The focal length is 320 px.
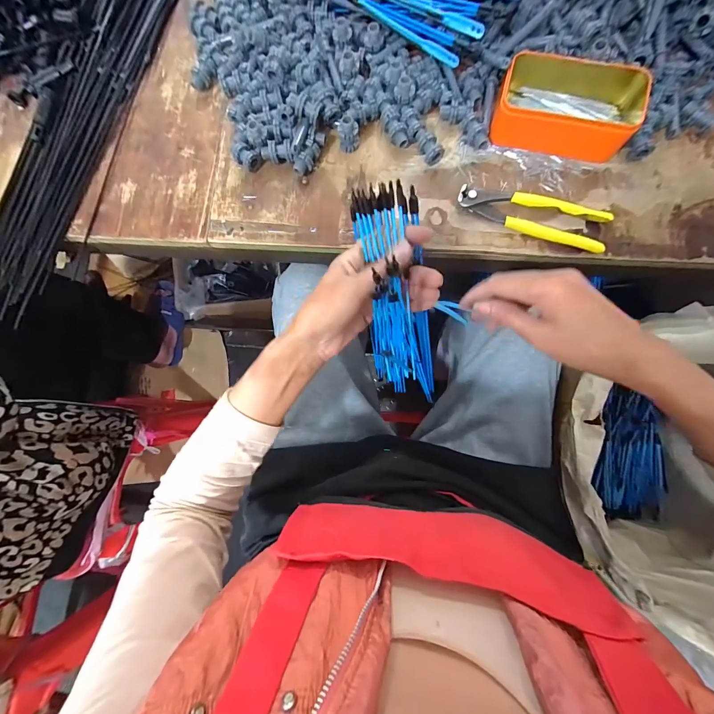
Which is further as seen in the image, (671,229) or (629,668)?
(671,229)

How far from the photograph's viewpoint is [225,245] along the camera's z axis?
0.40 m

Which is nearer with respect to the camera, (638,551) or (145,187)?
(145,187)

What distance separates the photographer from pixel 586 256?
0.36m

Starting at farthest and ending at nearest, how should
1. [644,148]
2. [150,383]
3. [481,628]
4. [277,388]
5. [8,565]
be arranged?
[150,383], [8,565], [644,148], [277,388], [481,628]

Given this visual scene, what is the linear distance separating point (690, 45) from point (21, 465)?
102.2 centimetres

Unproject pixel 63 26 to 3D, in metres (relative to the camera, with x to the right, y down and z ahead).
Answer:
(-0.383, -0.432, 0.422)

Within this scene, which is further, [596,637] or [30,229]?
[30,229]

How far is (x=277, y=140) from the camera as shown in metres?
0.39

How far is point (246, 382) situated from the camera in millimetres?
306

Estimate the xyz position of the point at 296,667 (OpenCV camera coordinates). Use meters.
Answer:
(-0.032, 0.165, 0.172)

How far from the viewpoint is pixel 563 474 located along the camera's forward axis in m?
0.46

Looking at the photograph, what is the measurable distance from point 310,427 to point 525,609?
30.5cm

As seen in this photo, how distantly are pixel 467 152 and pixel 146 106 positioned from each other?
42.4cm

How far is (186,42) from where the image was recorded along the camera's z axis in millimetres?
433

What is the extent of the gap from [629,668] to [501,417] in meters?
0.29

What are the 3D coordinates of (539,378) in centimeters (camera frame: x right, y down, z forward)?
(24.1, 2.8, 42.6)

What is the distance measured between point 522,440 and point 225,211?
19.19 inches

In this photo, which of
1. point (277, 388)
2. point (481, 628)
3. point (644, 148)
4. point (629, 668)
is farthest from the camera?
point (644, 148)

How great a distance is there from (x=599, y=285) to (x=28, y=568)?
1.25 metres

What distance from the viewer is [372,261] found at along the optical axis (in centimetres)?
30.0

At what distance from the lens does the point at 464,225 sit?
1.239ft

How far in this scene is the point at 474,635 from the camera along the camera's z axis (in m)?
0.20
